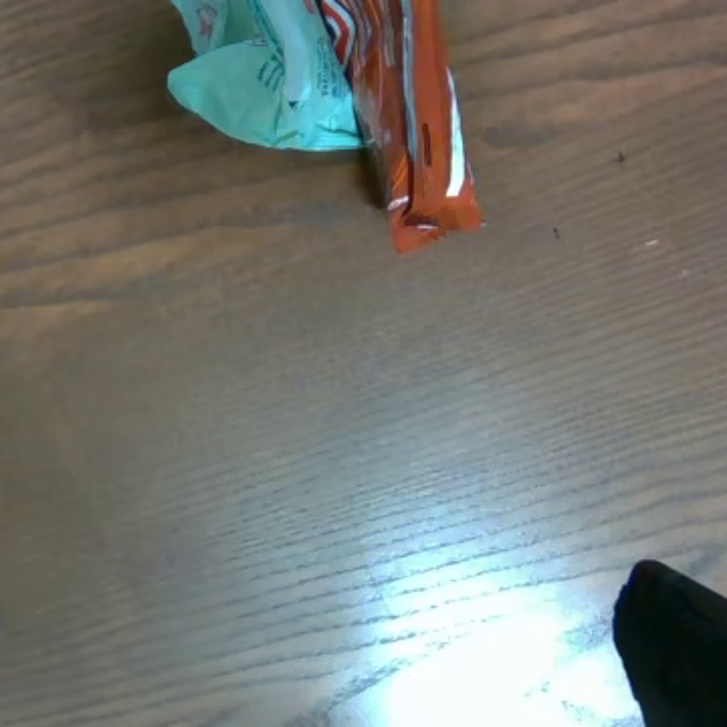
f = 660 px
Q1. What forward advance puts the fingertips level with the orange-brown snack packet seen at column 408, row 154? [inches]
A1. Roughly 7 in.

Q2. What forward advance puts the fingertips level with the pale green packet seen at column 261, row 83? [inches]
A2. Roughly 7 in.

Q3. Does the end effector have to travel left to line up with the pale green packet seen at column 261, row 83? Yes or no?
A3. yes

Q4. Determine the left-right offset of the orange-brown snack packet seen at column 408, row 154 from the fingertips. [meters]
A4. From here, 0.04 m right.

